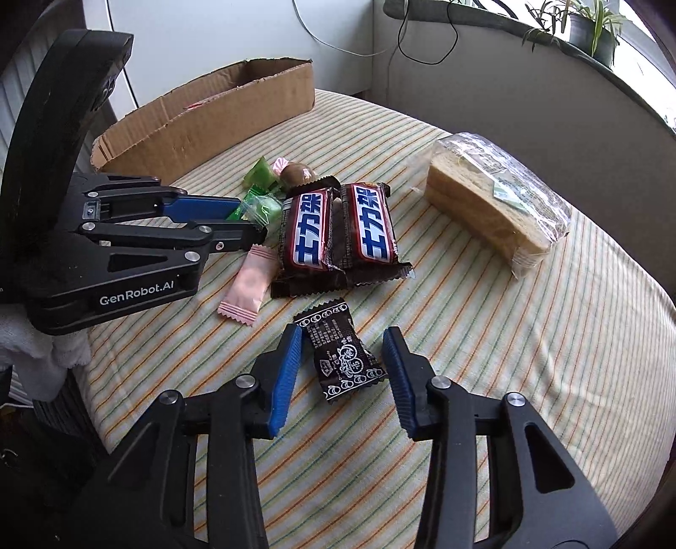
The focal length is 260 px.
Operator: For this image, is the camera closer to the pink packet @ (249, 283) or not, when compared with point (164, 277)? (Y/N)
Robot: N.
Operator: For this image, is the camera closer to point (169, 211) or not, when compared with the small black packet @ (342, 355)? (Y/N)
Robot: N.
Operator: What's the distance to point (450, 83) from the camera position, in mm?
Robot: 476 millimeters.
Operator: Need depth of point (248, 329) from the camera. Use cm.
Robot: 12.9 centimeters.
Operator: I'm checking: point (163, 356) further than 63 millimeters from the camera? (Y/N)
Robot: Y.
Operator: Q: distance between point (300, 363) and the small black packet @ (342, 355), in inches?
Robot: 0.9 inches.
